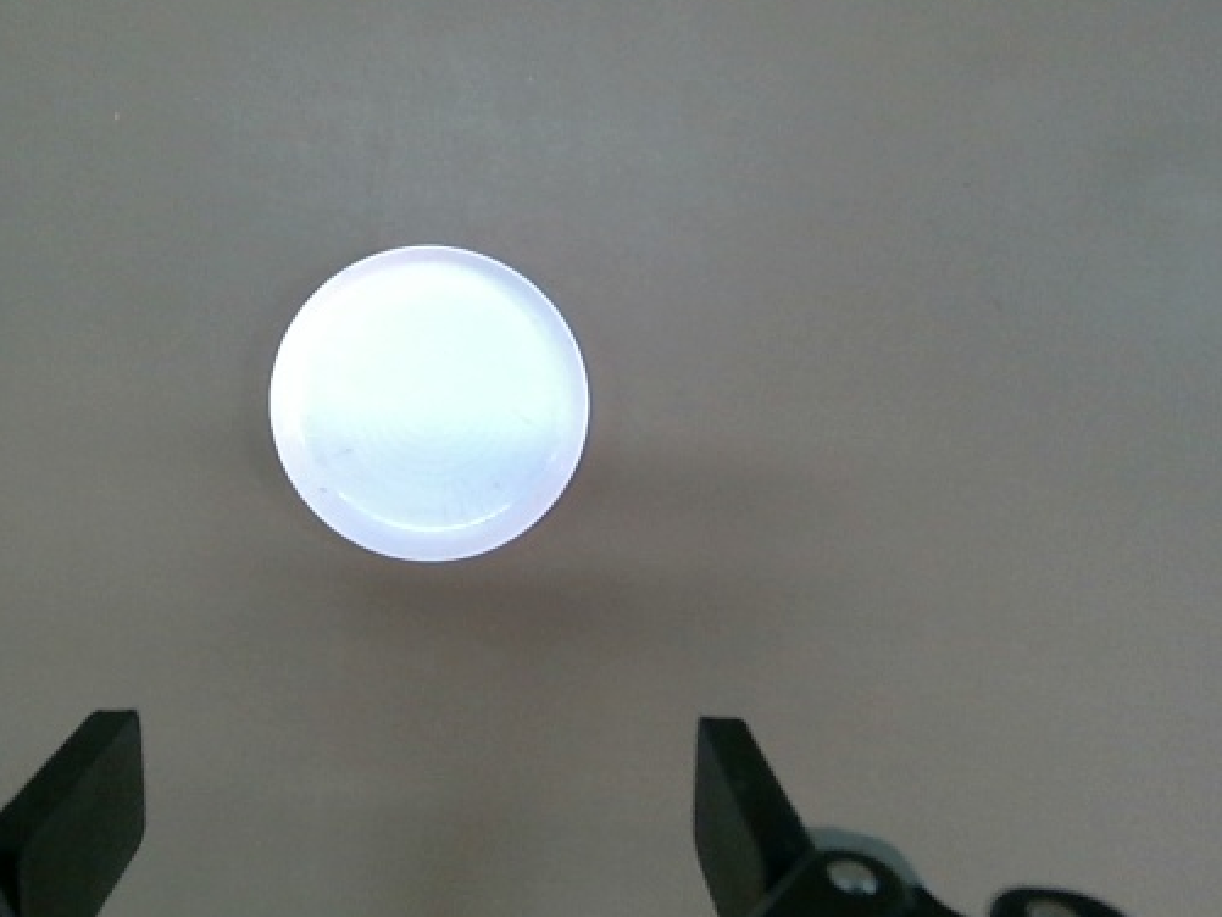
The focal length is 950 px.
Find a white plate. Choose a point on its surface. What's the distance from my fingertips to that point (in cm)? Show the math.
Where the fingertips would meet: at (426, 740), depth ≈ 16.4 cm
White plate: at (430, 398), depth ≈ 56.4 cm
Ahead = object depth − fingertip depth = 56.4 − 16.4 = 40.0 cm
Right of the fingertips ≈ -2.4 cm
Down from the fingertips ≈ -5.8 cm
Total distance = √(ahead² + right² + down²) = √(40.0² + (-2.4)² + (-5.8)²) = 40.5 cm
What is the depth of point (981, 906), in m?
0.61
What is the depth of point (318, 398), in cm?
56.2
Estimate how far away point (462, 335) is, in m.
0.56
